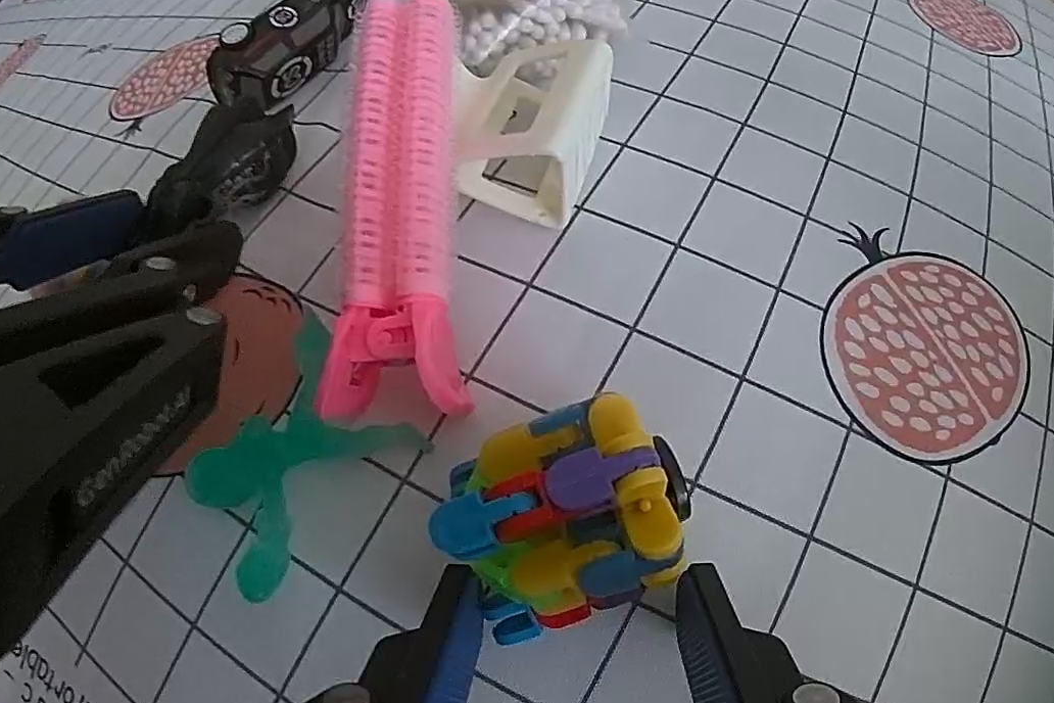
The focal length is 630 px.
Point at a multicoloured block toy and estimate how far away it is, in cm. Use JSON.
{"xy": [565, 515], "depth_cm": 9.9}
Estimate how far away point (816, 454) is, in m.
0.139
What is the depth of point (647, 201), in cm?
16.9
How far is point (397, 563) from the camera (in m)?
0.133
